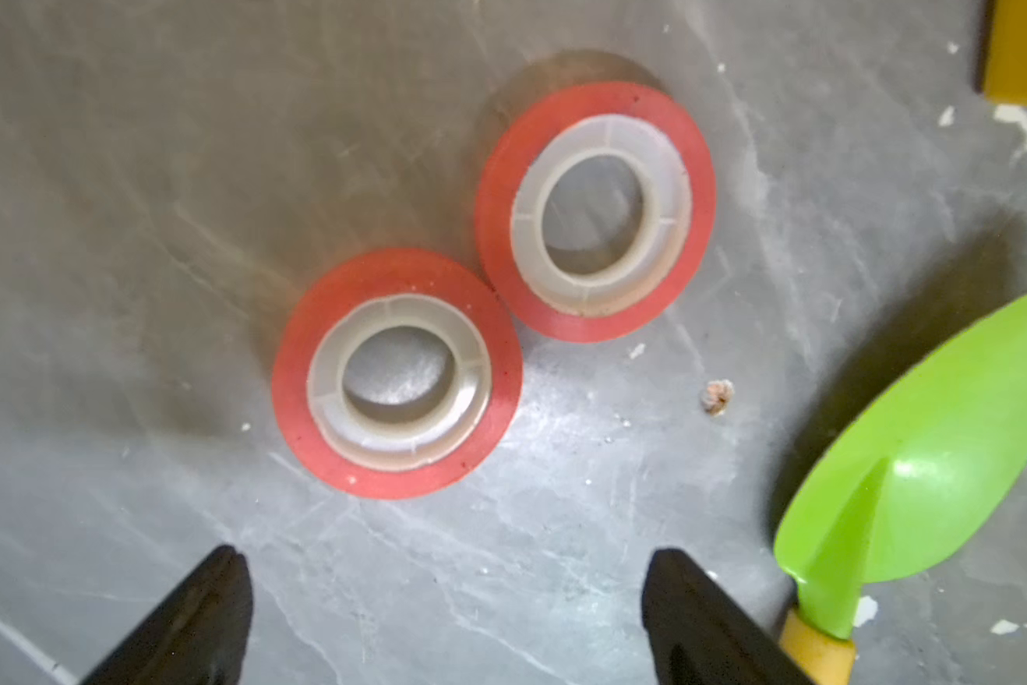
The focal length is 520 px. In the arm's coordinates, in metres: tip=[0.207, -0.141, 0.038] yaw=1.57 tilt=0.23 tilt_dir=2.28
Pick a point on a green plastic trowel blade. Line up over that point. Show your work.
Green plastic trowel blade: pixel (926, 460)
Going straight down, the gripper lands at: (418, 477)
Gap right in the image ≈ 0.150 m
Gap up in the image ≈ -0.017 m, ignoring height (the point only appears above the landing spot because of the viewpoint)
Image right, in the arm's axes = (cos(yaw), sin(yaw)) = (cos(1.57), sin(1.57)) = (0.001, 1.000)
Image up, in the arm's axes = (-sin(yaw), cos(yaw)) = (-1.000, 0.001)
Move = gap right × image right + gap up × image up = 0.150 × (0.001, 1.000) + (-0.017) × (-1.000, 0.001) = (0.017, 0.150) m
New position = tip + move = (0.207, -0.141) + (0.017, 0.150) = (0.224, 0.009) m
Length of the move = √(0.017² + 0.150²) = 0.151 m
Already lined up (within 0.02 m)? 0.151 ≥ 0.02, so no
